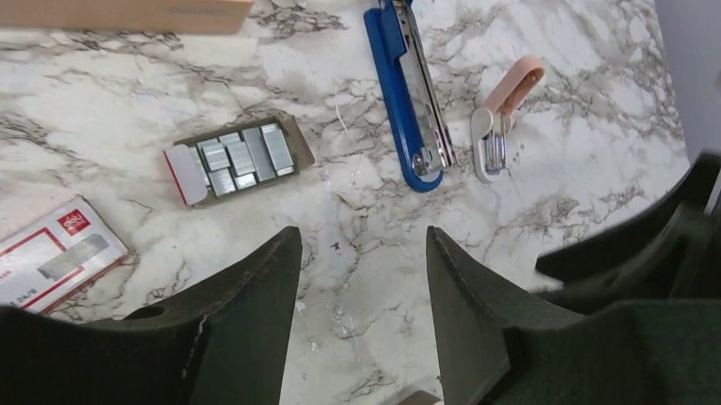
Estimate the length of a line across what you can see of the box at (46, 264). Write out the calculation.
True span ≈ 3.8 cm
Edge pixels: (24, 227), (65, 297)
Apparent span = √((65 - 24)² + (297 - 227)²) = 81 px
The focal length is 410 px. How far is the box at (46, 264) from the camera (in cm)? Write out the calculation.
Depth = focal length × true span / apparent span = 410 × 3.8 / 81 = 19.2 cm
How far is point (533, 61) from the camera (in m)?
0.324
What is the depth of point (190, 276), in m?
0.236
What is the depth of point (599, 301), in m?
0.181
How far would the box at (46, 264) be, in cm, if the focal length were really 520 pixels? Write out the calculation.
Depth = focal length × true span / apparent span = 520 × 3.8 / 81 = 24.4 cm
